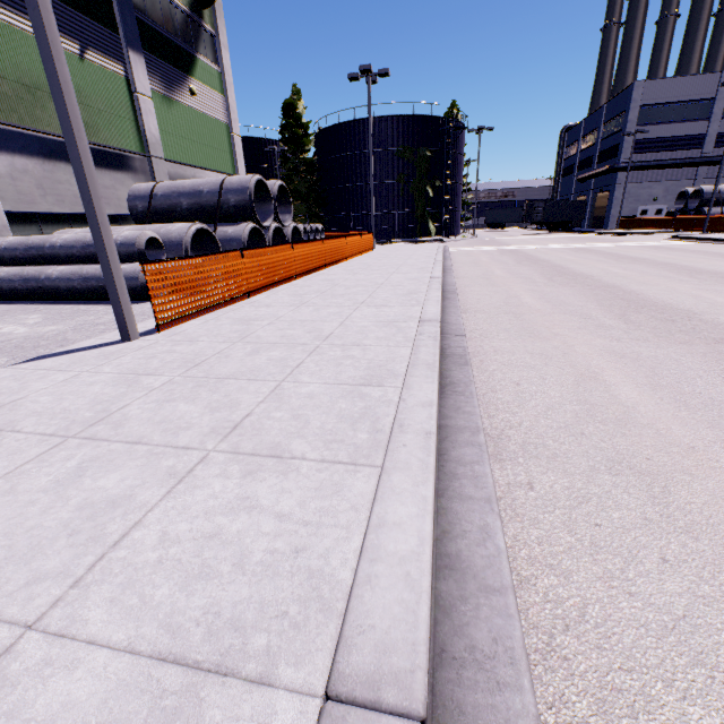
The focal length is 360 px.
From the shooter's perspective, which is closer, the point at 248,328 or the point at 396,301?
the point at 248,328

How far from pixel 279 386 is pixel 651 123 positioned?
55996 millimetres

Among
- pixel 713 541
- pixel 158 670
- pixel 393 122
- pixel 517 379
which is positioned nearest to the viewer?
pixel 158 670

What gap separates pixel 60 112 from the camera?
443cm

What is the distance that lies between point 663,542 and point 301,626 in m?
2.03

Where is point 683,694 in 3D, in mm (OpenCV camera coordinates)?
(1239, 1278, 1394)

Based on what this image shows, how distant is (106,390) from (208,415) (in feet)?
4.73

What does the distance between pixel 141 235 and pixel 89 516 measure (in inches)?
383

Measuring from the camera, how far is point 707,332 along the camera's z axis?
5.56 meters

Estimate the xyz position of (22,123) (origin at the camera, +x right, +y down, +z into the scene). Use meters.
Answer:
(-11.17, -7.83, 11.90)

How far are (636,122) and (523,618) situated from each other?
56.1m

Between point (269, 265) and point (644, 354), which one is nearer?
point (644, 354)

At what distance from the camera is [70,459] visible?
258 cm

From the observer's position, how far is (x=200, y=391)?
11.8 ft

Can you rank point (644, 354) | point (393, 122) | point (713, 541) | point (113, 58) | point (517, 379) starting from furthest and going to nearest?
1. point (393, 122)
2. point (113, 58)
3. point (644, 354)
4. point (517, 379)
5. point (713, 541)

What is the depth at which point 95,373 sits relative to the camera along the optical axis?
4199 millimetres

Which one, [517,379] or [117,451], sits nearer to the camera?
[117,451]

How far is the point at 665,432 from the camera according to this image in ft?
10.0

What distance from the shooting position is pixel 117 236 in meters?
9.73

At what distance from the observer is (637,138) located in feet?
134

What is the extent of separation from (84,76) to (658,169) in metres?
52.5

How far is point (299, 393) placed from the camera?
3473 millimetres

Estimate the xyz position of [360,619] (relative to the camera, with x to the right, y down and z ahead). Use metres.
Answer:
(-0.01, 1.01, 1.42)
